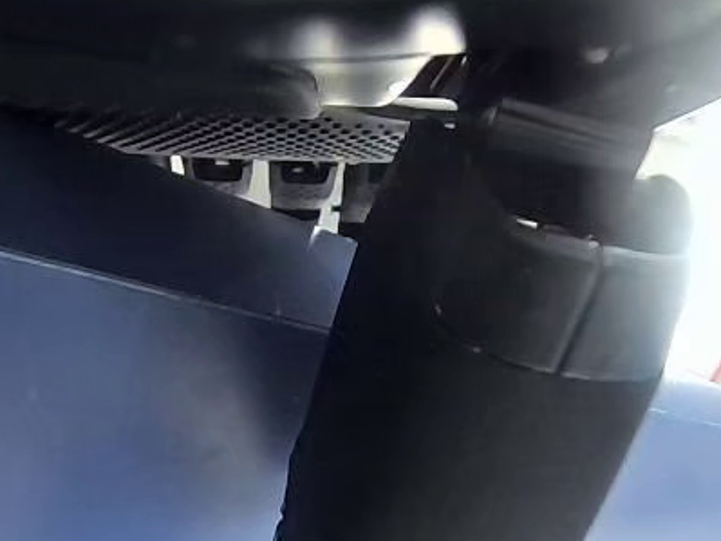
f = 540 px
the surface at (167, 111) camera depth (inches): 2.3
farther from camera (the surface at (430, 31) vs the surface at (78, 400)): surface at (78, 400)
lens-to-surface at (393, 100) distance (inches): 2.8
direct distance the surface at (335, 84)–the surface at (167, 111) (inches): 0.7
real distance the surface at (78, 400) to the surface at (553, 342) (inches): 2.8
